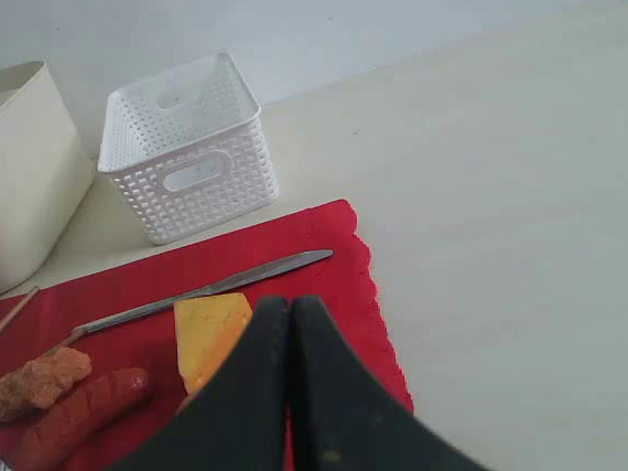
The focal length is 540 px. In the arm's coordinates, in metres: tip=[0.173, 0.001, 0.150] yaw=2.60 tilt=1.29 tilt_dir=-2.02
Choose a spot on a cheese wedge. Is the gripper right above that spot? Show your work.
Cheese wedge: pixel (209, 330)
Going straight down, the gripper lands: below the image
Offset right in the image ≈ -0.098 m
Offset up in the image ≈ 0.139 m
Image right, in the arm's axes = (cos(yaw), sin(yaw)) = (cos(2.60), sin(2.60)) = (-0.857, 0.516)
Image up, in the arm's axes = (-sin(yaw), cos(yaw)) = (-0.516, -0.857)
Move = offset right × image right + offset up × image up = -0.098 × (-0.857, 0.516) + 0.139 × (-0.516, -0.857) = (0.012, -0.170) m
Target = tip + move = (0.173, 0.001) + (0.012, -0.170) = (0.185, -0.169) m
Length of the move = √(0.012² + (-0.170)²) = 0.170 m
Lined up (within 0.02 m)? 0.170 ≥ 0.02, so no
